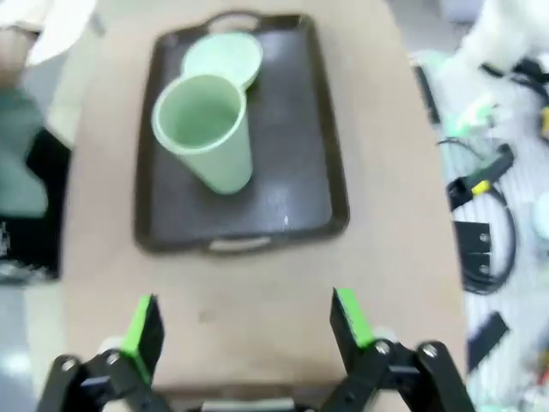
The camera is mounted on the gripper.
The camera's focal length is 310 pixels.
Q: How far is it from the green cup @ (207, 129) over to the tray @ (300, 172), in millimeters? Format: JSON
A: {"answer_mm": 141}
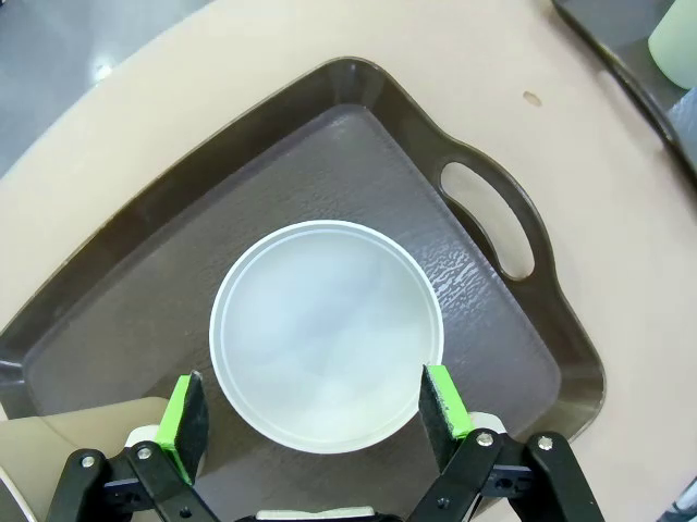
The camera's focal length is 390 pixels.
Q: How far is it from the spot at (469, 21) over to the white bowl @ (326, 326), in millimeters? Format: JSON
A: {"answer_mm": 264}
